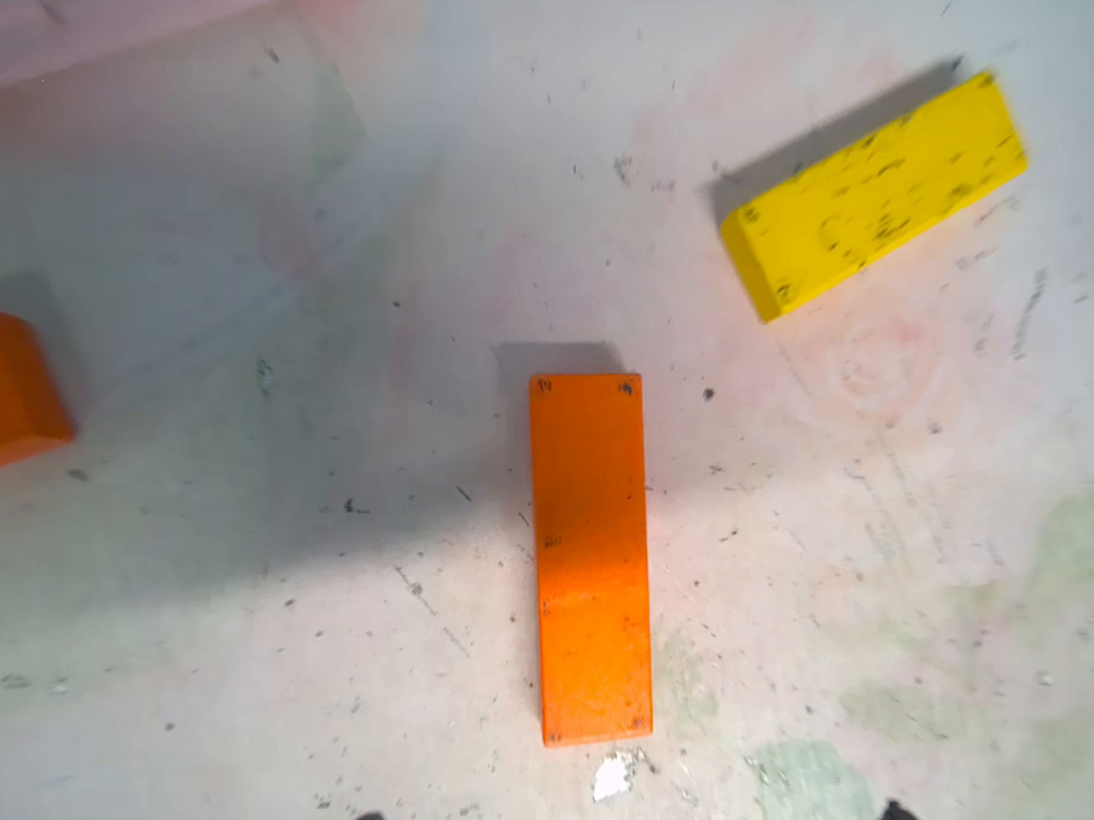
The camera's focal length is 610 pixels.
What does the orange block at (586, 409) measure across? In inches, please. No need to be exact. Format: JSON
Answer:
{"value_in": 1}
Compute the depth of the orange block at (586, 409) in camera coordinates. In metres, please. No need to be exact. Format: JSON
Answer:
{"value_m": 0.15}
